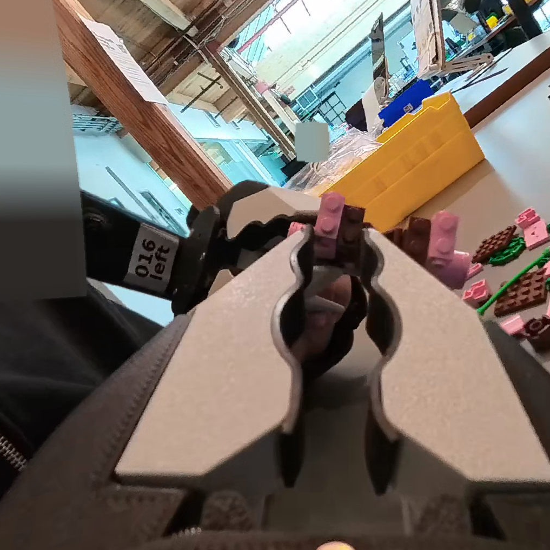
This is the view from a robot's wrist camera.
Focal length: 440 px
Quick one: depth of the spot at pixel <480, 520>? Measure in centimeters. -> Roughly 5.9 centimeters.
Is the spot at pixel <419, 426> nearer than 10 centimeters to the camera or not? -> yes
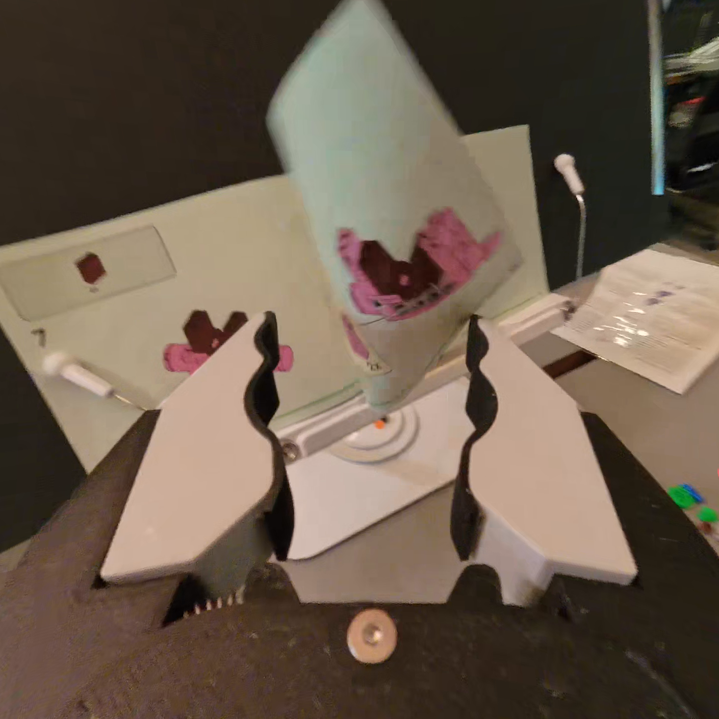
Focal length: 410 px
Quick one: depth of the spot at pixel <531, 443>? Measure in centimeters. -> Roughly 8.1 centimeters.
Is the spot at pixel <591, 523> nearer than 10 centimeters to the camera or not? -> yes
